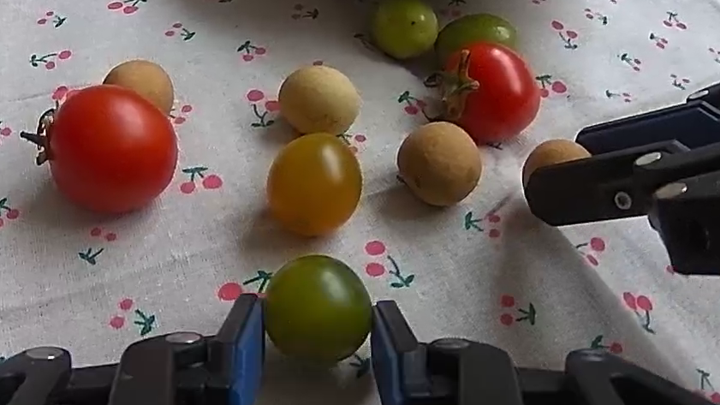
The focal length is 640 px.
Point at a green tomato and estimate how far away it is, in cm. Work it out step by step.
Pixel: (318, 312)
Opposite edges: (309, 362), (327, 256)
Size in the image = √((327 - 309)² + (362 - 256)²) = 108 px
Actual size ≈ 2.6 cm
Depth = focal length × actual size / size in the image = 640 × 2.6 / 108 = 15.4 cm
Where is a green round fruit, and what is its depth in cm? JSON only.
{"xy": [466, 30], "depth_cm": 24.6}
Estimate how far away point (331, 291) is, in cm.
14.6
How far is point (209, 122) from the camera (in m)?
0.227
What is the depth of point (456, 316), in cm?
18.0
